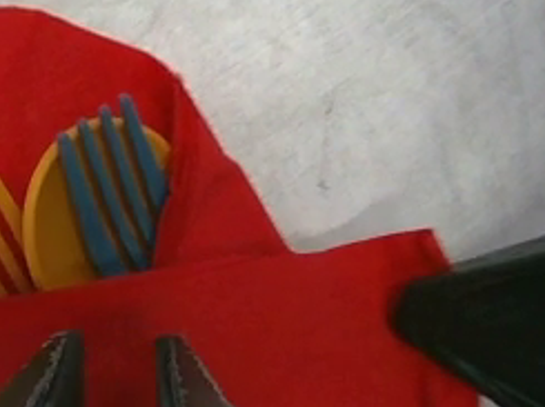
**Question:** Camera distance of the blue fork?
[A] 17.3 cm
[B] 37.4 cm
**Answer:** [A]

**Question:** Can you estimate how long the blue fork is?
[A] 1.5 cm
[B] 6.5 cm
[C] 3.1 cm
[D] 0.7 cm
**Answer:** [C]

